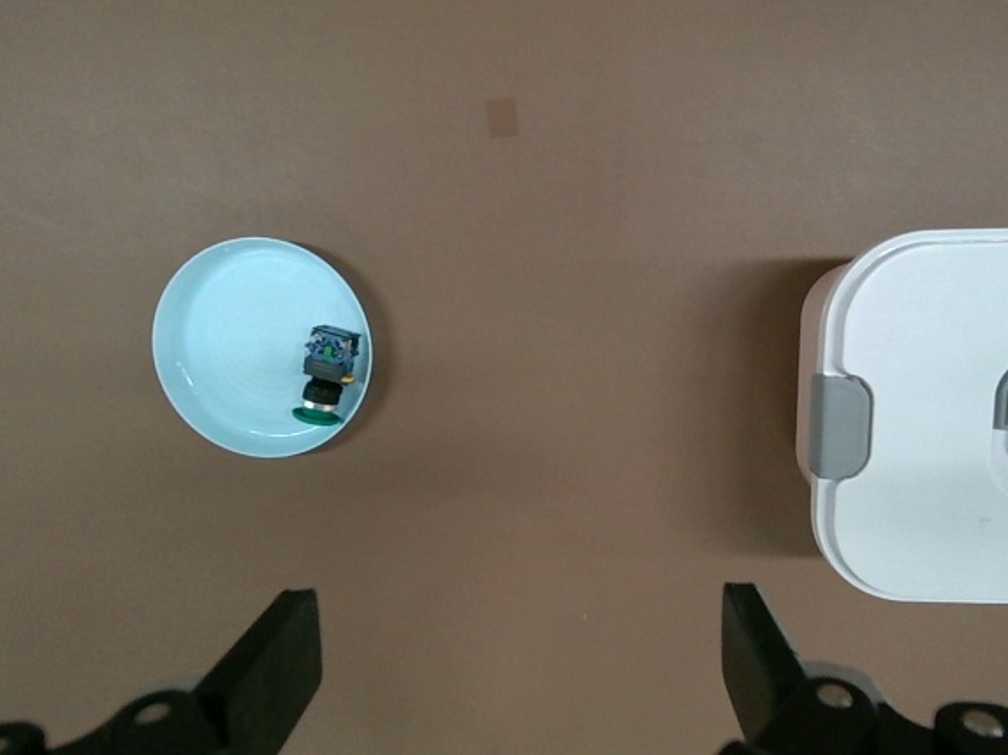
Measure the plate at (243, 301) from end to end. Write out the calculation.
True size ≈ 18.5 cm
Edges: (262, 238), (262, 456)
Apparent size = 456 − 238 = 218 px
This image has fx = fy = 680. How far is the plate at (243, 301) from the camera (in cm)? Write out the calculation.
Distance from the camera = focal length × true size / apparent size = 680 × 18.5 / 218 = 57.7 cm
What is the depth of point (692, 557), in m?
0.594
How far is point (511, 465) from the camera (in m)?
0.589
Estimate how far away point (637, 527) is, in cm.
59.2
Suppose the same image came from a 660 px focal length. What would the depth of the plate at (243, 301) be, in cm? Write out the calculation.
Distance from the camera = focal length × true size / apparent size = 660 × 18.5 / 218 = 56.0 cm
